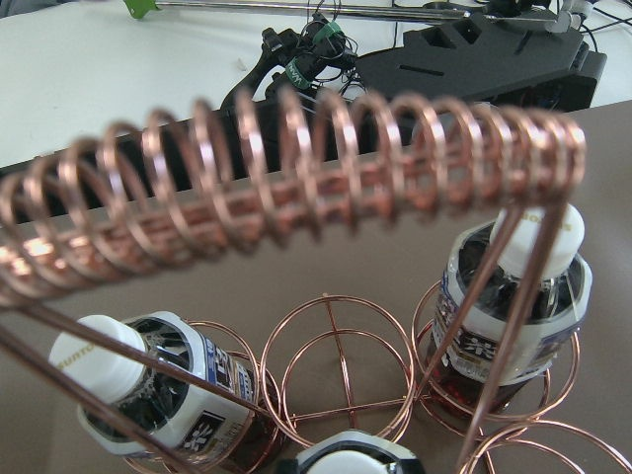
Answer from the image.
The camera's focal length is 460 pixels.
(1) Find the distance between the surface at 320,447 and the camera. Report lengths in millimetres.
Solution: 167mm
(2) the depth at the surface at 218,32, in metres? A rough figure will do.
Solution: 0.79m
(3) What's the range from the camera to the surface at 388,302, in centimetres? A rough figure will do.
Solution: 39cm
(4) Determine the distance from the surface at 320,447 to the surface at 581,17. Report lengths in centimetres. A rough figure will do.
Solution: 70cm
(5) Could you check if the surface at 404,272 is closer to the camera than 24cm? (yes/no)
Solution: no
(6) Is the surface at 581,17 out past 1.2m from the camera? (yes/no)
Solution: no
